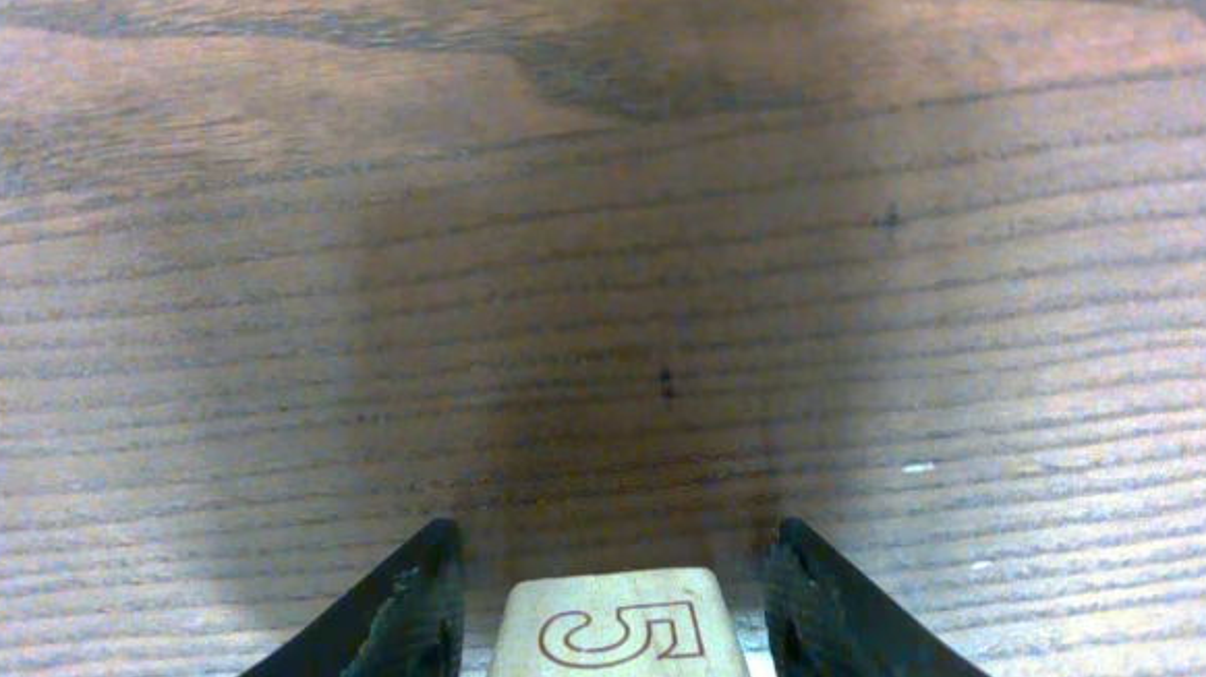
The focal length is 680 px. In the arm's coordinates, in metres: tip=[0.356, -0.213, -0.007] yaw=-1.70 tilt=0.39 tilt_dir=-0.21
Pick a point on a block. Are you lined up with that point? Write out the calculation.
Block: at (628, 632)
Spot straight below the gripper: (601, 559)
Offset right in the picture ≈ 0.002 m
Offset up in the picture ≈ -0.003 m
Picture right, in the arm's axes = (cos(yaw), sin(yaw)) = (cos(-1.70), sin(-1.70)) = (-0.129, -0.992)
Picture up, in the arm's axes = (-sin(yaw), cos(yaw)) = (0.992, -0.129)
Move = offset right * picture right + offset up * picture up = 0.002 * (-0.129, -0.992) + (-0.003) * (0.992, -0.129) = (-0.003, -0.002) m
Goal = tip + move = (0.356, -0.213) + (-0.003, -0.002) = (0.353, -0.215) m
Distance to move = sqrt((-0.003)^2 + (-0.002)^2) = 0.004 m
Lined up (within 0.02 m)? 0.004 < 0.02, so yes
